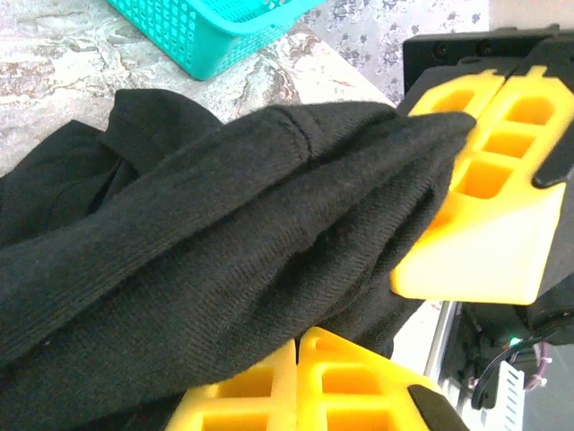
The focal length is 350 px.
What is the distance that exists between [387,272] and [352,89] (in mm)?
512

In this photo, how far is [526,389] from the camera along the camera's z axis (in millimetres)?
418

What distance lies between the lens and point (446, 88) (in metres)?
0.103

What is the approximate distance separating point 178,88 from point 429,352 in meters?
0.397

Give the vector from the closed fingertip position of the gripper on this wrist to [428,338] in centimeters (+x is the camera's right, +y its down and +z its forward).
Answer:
(15.0, 10.0, 29.3)

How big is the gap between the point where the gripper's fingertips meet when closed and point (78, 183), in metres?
0.223

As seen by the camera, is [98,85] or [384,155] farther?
[98,85]

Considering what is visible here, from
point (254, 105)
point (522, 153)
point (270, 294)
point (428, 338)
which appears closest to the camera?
point (270, 294)

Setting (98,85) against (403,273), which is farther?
(98,85)

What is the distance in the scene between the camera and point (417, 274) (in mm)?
84

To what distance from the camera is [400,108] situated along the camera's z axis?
0.353 ft

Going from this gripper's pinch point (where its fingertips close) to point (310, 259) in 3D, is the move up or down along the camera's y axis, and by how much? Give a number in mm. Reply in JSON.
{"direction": "up", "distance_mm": 27}

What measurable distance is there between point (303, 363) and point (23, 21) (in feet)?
1.420

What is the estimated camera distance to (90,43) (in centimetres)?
36.0

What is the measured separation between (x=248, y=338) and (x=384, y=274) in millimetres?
32

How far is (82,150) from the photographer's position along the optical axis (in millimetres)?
272

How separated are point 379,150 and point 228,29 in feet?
0.963

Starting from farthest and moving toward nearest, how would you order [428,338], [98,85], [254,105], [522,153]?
1. [254,105]
2. [428,338]
3. [98,85]
4. [522,153]

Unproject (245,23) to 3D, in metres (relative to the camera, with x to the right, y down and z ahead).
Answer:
(-0.042, -0.173, 0.315)

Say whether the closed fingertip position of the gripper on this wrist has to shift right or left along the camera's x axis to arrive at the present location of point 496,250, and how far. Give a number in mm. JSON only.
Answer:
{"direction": "right", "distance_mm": 44}

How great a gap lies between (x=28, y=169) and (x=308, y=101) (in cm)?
33.3

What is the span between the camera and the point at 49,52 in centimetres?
33.5

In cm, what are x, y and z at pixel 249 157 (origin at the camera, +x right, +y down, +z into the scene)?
(-0.7, -0.9, 5.6)

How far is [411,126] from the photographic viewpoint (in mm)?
68

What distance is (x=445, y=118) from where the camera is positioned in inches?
2.90

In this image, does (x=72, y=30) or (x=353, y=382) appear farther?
(x=72, y=30)

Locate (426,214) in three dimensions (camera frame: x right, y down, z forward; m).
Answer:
(0.028, 0.000, 0.072)
